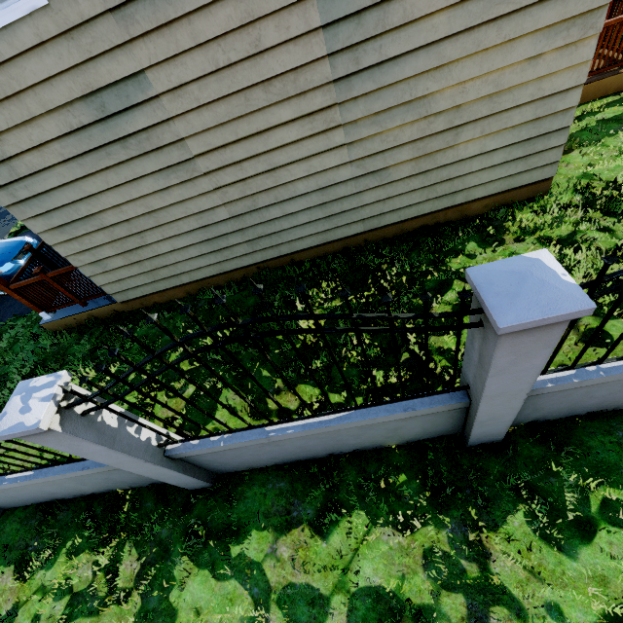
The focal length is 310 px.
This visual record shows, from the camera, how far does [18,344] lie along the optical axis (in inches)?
274

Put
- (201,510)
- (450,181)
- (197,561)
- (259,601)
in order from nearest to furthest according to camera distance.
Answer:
1. (259,601)
2. (197,561)
3. (201,510)
4. (450,181)

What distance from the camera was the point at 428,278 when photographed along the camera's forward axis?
4.77 meters

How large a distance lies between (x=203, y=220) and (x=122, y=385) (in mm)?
3131

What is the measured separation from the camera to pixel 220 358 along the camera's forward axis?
4980 millimetres

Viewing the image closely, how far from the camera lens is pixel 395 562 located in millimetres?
2898

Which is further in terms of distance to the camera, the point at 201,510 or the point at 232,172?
the point at 232,172

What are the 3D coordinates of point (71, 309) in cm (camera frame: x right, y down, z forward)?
(-509, -5, 661)

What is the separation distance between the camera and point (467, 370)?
249 cm

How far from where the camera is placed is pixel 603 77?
19.8 ft

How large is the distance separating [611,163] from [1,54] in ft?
27.6

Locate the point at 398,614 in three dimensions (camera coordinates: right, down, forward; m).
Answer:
(0.74, 2.59, 2.66)

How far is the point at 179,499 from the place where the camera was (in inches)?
151

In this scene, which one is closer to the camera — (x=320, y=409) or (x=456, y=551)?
(x=456, y=551)

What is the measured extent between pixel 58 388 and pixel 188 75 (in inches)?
138

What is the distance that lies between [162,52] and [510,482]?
5.68 meters

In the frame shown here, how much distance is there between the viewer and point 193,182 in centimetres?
450

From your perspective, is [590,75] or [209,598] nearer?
[209,598]

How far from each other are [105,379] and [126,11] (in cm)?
517

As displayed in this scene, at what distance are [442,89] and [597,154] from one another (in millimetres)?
3593

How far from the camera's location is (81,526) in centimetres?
401

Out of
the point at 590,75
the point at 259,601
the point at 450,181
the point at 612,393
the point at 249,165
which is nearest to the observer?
the point at 612,393

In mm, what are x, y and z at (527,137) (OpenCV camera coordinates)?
(3007, -2423, 4344)
